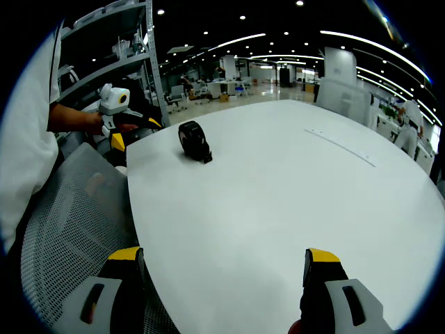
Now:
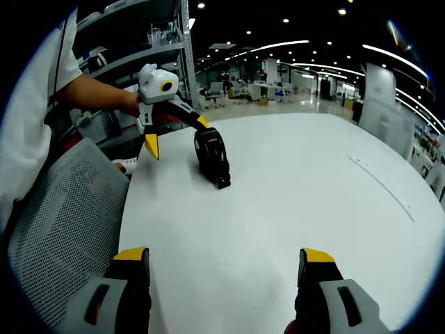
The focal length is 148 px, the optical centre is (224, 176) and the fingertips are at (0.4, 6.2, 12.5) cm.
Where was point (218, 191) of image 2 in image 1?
[204, 166]
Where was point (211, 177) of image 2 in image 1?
[196, 157]
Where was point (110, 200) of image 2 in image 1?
[114, 193]
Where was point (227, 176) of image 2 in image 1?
[209, 153]
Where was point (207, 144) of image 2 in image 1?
[191, 132]
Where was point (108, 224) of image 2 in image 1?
[115, 218]
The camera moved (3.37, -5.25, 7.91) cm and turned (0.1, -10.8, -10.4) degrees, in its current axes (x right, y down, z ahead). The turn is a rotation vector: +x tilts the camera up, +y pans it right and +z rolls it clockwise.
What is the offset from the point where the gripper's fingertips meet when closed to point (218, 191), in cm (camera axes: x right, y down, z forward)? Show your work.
In image 1: (204, 166)
Lens distortion: small
Without the rotation = (204, 166) rotated by (-0.1, 10.8, 10.4) degrees = (234, 165)
Parallax in y = 165 − 191 = -26 px
Pixels from centre = 165 − 176 = -11 px
Depth = (focal length × move down − pixels from centre × move ahead) ÷ parallax = (148 × (-5.25) − (-11) × 7.91) ÷ (-26) = (-777 − (-87.01)) ÷ (-26) = -689.99 ÷ (-26) = 26.5 cm
Right of the camera = (x − centre x) × depth ÷ focal length = (218 − 224) × 26.5 ÷ 148 = -1.1 cm
Down from the camera = (y − centre y) × depth ÷ focal length = (191 − 176) × 26.5 ÷ 148 = 2.7 cm
From the fingertips = (right, down, depth) − fingertips = (-1.1, 2.7, 26.5) − (0.4, 6.2, 12.5) = (-1.5, -3.5, 14.0) cm
Between the fingers? no
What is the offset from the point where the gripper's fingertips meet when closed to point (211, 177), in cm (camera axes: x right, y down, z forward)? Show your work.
In image 1: (196, 157)
Lens distortion: small
Without the rotation = (196, 157) rotated by (-0.1, 10.8, 10.4) degrees = (228, 155)
Parallax in y = 155 − 177 = -22 px
Pixels from centre = 155 − 176 = -21 px
Depth = (focal length × move down − pixels from centre × move ahead) ÷ parallax = (148 × (-5.25) − (-21) × 7.91) ÷ (-22) = (-777 − (-166.11)) ÷ (-22) = -610.89 ÷ (-22) = 27.8 cm
Right of the camera ≈ -2.5 cm
Down from the camera ≈ 0.0 cm
From the fingertips = (right, down, depth) − fingertips = (-2.5, 0.0, 27.8) − (0.4, 6.2, 12.5) = (-2.9, -6.2, 15.3) cm
Between the fingers? no
